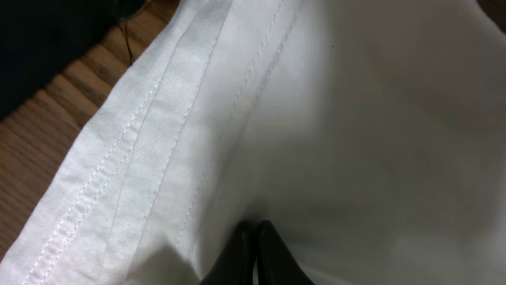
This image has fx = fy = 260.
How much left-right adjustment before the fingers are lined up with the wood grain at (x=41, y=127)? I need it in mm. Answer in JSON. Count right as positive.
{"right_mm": -82}
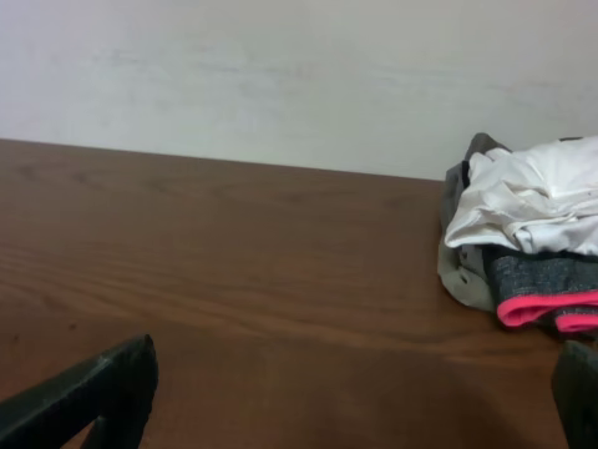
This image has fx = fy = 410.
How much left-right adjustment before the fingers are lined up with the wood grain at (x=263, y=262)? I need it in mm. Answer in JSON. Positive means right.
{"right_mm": -95}
